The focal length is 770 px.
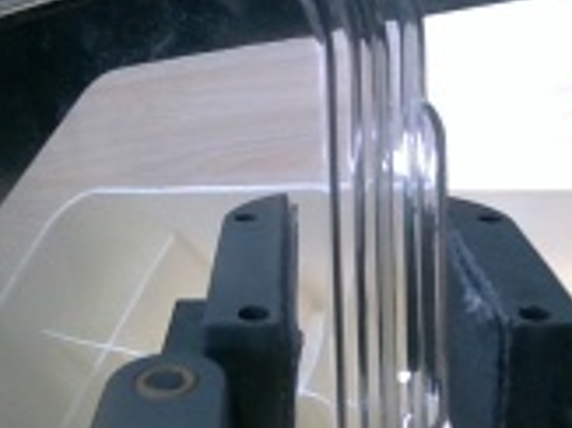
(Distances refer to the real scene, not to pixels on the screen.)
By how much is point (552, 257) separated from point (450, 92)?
17.2cm

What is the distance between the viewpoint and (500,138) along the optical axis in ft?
1.149

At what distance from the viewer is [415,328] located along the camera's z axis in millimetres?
94

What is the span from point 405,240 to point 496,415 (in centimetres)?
2.5

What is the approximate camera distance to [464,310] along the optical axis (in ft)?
0.286

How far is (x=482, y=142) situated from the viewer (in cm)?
35.6

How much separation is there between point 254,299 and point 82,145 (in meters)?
0.134

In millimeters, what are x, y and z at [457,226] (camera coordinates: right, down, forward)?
(22, 2, 96)

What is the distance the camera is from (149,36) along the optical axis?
17.3 centimetres

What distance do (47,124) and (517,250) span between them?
150mm

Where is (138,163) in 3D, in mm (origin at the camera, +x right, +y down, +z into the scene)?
(-37, -13, 191)

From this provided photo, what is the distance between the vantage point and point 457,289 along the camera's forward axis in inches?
3.55

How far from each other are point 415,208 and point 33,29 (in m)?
0.138

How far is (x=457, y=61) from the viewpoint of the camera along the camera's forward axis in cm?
40.3

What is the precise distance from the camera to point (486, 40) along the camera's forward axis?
400 mm

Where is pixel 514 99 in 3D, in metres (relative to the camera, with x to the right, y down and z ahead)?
(0.109, -0.054, 0.362)

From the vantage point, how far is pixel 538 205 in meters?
0.223
